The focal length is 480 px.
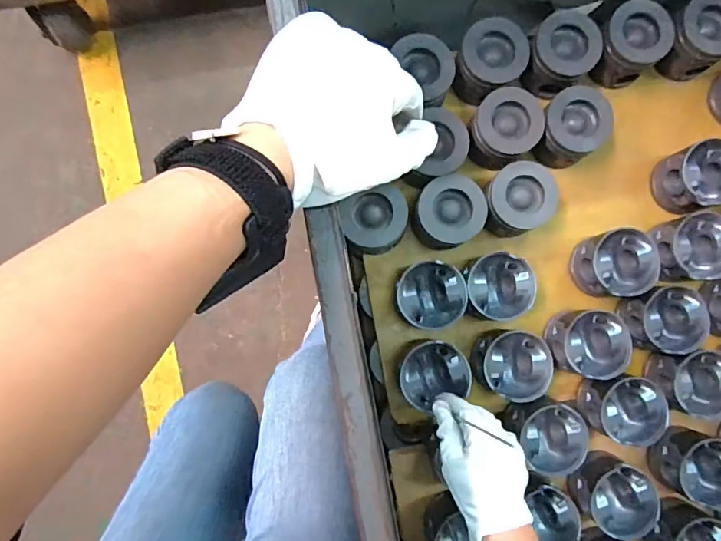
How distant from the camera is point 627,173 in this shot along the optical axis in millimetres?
684

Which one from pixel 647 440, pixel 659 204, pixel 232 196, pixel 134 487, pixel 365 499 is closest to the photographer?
pixel 232 196

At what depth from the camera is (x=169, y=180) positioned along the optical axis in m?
0.212

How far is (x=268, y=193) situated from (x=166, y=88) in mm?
946

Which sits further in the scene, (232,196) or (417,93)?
(417,93)

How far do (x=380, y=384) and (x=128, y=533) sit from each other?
33.6 cm

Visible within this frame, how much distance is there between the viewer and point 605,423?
23.09 inches

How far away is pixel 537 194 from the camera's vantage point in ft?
2.009

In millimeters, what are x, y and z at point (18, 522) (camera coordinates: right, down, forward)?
(-115, 85, 163)

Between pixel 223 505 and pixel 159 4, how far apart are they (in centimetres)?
97.7

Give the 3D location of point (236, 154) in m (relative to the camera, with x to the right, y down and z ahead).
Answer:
(-0.060, -0.056, 0.235)

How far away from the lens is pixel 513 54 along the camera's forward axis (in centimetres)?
62.9

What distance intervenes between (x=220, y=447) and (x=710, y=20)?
33.24 inches

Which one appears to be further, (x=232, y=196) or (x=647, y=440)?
(x=647, y=440)

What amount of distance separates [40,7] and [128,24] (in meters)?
0.152

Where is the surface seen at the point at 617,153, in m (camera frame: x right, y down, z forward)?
(0.378, -0.173, 0.688)

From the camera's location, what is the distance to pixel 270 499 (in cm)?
42.6

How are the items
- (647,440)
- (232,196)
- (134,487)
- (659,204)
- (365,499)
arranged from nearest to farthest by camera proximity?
(232,196), (365,499), (134,487), (647,440), (659,204)

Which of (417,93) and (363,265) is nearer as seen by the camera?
(417,93)

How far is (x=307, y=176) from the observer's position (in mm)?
258

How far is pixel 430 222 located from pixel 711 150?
41.0 centimetres

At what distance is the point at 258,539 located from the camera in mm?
426

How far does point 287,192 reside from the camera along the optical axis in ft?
0.807
